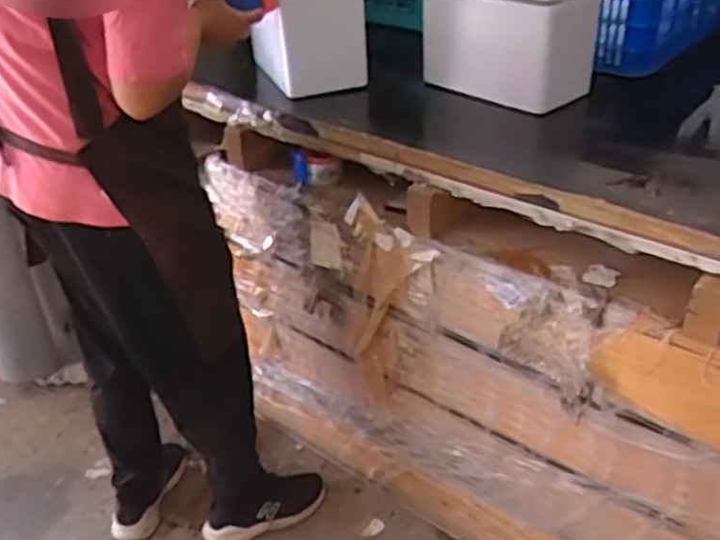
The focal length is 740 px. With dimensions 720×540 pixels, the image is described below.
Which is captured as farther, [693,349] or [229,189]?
[229,189]

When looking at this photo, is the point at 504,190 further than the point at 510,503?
No

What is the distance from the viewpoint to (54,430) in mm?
1800

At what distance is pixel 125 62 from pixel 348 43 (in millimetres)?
503

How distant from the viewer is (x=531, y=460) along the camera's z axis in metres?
1.225

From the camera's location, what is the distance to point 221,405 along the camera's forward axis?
1.325 meters

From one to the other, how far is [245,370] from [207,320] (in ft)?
0.565

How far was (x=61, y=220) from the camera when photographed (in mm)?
1076

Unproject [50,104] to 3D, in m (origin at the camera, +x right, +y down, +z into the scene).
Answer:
(-0.410, -0.219, 0.995)

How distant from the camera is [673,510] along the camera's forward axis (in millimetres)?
1081

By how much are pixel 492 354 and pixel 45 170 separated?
0.721m

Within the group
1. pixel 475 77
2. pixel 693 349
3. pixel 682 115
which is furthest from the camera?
pixel 682 115

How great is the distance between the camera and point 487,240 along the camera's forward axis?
1.158m

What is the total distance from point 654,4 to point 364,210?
2.262 ft

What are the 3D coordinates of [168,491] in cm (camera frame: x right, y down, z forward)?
(-39.9, 46.3, 156.3)

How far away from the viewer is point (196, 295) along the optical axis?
1.201 m

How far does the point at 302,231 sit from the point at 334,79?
0.946ft

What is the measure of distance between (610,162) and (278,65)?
618mm

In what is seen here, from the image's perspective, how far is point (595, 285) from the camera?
1.027m

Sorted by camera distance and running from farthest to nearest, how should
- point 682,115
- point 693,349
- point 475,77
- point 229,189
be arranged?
point 682,115, point 229,189, point 475,77, point 693,349

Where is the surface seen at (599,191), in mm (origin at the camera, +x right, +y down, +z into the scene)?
(366, -119, 1121)

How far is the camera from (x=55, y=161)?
40.52 inches

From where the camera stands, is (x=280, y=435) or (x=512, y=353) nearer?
(x=512, y=353)
